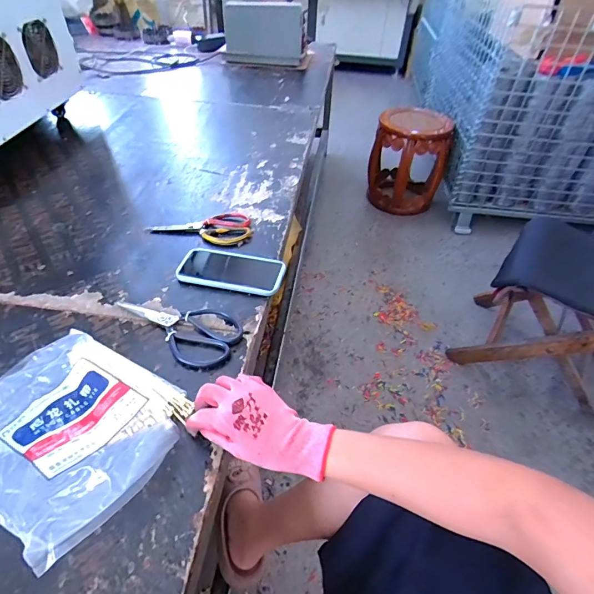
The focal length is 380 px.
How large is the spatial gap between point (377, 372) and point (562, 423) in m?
0.507

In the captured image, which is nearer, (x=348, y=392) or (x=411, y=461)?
(x=411, y=461)

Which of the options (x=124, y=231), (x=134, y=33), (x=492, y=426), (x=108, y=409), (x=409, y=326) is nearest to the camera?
(x=108, y=409)

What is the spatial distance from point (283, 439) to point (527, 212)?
1.574m

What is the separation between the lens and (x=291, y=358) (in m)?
1.174

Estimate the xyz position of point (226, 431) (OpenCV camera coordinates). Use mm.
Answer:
(-70, 133, 379)

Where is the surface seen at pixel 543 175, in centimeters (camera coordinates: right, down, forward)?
(92.9, -46.0, 143.7)

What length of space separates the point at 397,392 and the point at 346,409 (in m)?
0.167

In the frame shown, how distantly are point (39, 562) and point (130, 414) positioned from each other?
0.500ft

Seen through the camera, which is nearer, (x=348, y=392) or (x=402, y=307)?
(x=348, y=392)

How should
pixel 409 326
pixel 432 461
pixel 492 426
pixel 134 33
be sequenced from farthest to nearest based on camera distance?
pixel 134 33
pixel 409 326
pixel 492 426
pixel 432 461

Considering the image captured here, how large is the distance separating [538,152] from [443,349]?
2.723 ft

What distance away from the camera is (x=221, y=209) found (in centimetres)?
77.6

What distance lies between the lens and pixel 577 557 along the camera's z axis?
0.251 m

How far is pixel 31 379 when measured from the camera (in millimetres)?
465

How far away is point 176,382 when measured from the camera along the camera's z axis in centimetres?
47.8

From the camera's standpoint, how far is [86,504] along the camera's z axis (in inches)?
13.32

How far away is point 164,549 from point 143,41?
196.6 cm

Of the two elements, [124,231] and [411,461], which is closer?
[411,461]

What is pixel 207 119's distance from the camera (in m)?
1.182

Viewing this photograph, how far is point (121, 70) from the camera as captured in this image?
1.388m

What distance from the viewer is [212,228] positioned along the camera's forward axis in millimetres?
719

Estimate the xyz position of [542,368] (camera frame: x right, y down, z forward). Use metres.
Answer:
(0.741, 0.215, 1.148)
